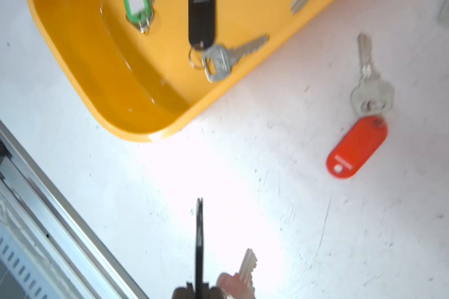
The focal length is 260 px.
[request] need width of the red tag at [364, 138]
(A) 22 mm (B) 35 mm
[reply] A
